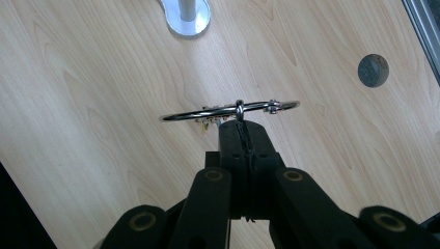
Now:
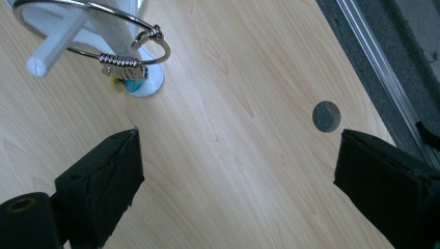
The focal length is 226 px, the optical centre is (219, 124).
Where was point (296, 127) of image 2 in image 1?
[339, 79]
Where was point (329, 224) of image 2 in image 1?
[364, 181]
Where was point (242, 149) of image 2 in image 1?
[282, 97]
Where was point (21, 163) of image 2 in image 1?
[78, 94]
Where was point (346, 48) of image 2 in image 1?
hidden
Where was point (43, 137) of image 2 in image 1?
[96, 71]
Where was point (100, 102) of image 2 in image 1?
[148, 40]
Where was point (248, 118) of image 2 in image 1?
[290, 66]
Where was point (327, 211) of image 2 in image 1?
[363, 167]
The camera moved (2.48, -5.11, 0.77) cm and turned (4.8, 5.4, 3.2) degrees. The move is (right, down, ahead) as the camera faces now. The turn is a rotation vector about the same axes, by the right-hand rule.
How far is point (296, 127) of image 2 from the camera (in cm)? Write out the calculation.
Match in image 1: (339, 79)
Lens distortion: small
Without the rotation = (339, 79) rotated by (-4.8, -5.4, -3.2) degrees = (310, 94)
Parallax in y = 94 - 127 = -33 px
Pixels from centre = 94 - 124 = -30 px
Depth = (focal length * move down - pixels from centre * move ahead) / parallax = (226 * (-5.11) - (-30) * 0.77) / (-33) = (-1154.86 - (-23.1)) / (-33) = -1131.76 / (-33) = 34.3 cm
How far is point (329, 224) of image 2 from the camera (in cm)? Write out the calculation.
Match in image 1: (364, 181)
Lens distortion: small
Without the rotation = (364, 181) rotated by (-4.8, -5.4, -3.2) degrees = (342, 190)
Parallax in y = 190 - 224 = -34 px
Pixels from centre = 190 - 124 = 66 px
Depth = (focal length * move down - pixels from centre * move ahead) / parallax = (226 * (-5.11) - 66 * 0.77) / (-34) = (-1154.86 - 50.82) / (-34) = -1205.68 / (-34) = 35.5 cm
